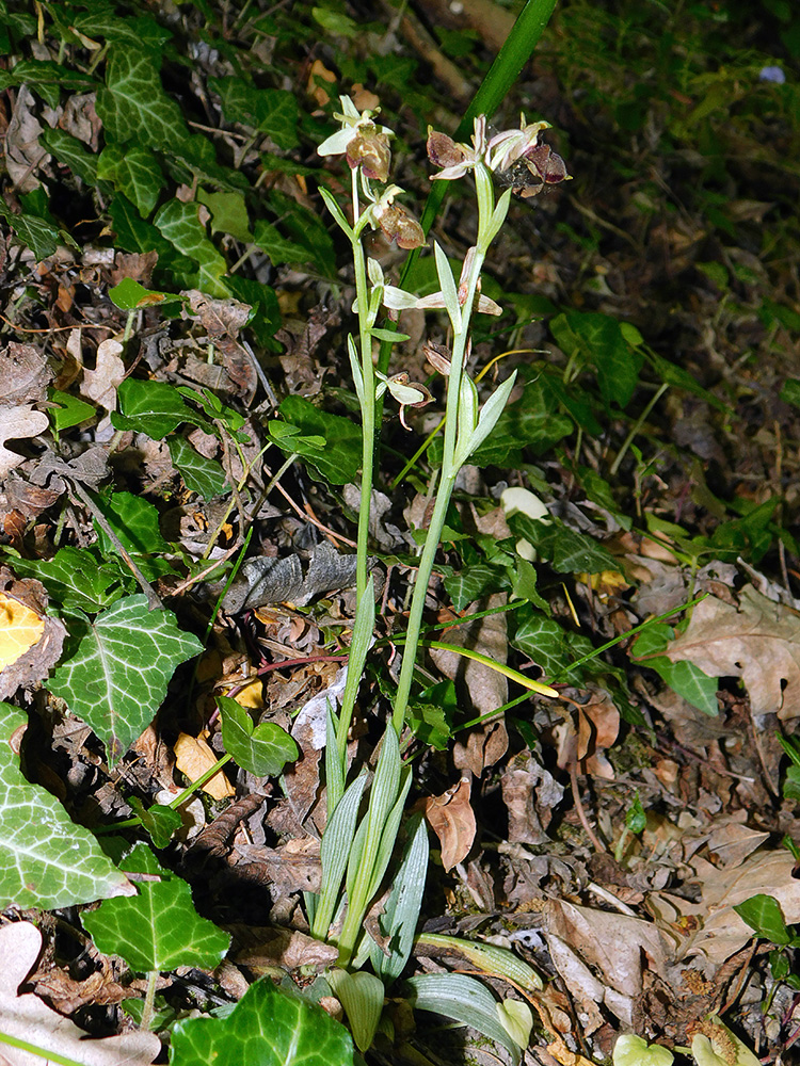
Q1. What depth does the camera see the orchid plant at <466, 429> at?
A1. 0.326 meters

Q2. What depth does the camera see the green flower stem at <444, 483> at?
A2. 0.331 meters

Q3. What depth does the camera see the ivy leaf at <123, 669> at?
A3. 0.377 meters

